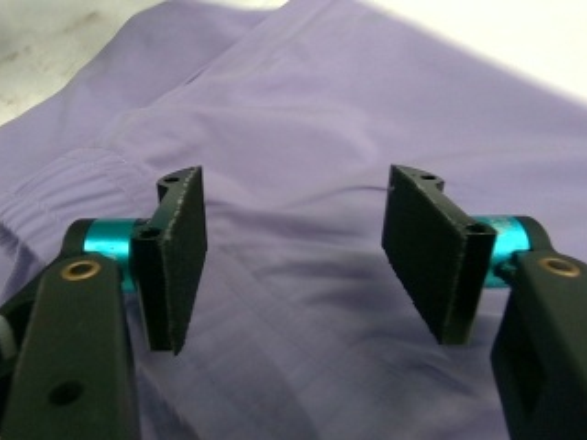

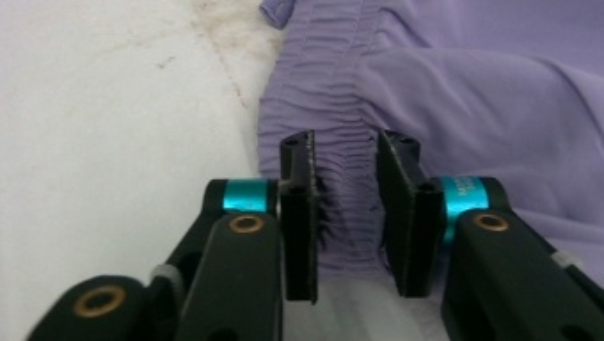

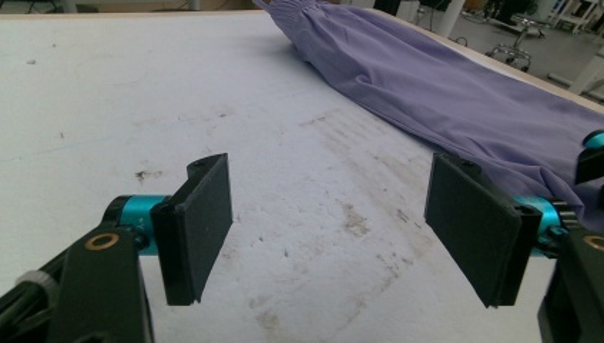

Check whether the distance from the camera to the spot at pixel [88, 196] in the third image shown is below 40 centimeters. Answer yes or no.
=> yes
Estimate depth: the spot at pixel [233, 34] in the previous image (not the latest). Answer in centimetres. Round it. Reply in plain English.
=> 15 centimeters, roughly.
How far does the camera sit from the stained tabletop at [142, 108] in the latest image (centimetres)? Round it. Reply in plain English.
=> 21 centimeters, roughly.
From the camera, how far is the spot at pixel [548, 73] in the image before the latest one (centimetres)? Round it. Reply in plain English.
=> The camera is 12 centimeters from the spot at pixel [548, 73] in the image before the latest one.
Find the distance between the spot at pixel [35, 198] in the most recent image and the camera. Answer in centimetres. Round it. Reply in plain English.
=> Looks like 14 centimeters.
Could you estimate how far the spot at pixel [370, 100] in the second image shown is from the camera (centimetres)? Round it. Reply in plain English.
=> The spot at pixel [370, 100] in the second image shown sits about 12 centimeters away.
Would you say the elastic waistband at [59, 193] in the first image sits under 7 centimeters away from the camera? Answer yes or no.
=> no
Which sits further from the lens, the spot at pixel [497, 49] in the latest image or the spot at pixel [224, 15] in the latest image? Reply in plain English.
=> Probably the spot at pixel [497, 49] in the latest image.
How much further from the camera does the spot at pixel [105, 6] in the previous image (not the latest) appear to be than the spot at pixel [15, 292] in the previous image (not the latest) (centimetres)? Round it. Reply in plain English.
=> The spot at pixel [105, 6] in the previous image (not the latest) is farther by 6 centimeters.
